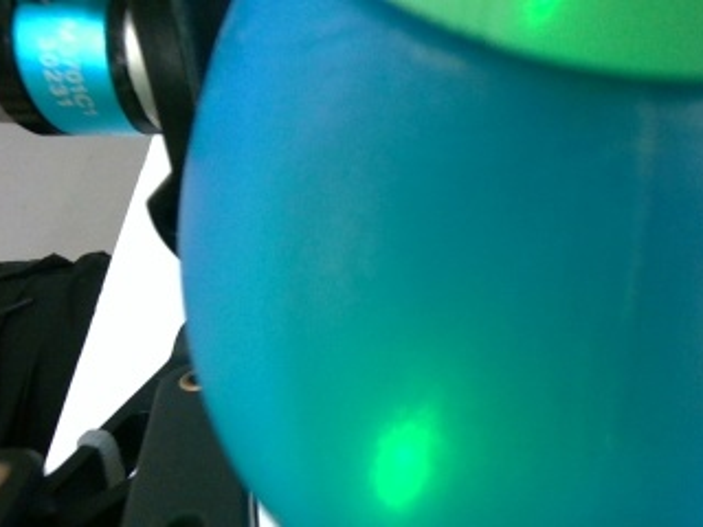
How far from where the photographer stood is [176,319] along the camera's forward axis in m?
0.254

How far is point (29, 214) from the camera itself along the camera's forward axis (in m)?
1.154

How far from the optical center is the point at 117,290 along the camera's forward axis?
26.4 centimetres

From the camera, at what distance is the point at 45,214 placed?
1151 millimetres

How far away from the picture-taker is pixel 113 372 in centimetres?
23.8

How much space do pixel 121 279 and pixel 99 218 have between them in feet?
3.226

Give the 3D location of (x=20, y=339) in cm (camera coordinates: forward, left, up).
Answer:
(35.9, 23.7, -5.5)

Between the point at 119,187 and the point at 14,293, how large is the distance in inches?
34.95

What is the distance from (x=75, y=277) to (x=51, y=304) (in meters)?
0.030

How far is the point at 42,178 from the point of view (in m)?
1.212

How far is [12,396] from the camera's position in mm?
347

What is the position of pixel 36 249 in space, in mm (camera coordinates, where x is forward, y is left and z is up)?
(1098, 691, 31)

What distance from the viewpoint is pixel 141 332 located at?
249 millimetres

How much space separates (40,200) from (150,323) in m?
1.130

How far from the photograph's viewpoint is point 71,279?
39.5 centimetres

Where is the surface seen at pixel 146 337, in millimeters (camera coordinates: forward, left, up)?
(248, 103, -37)
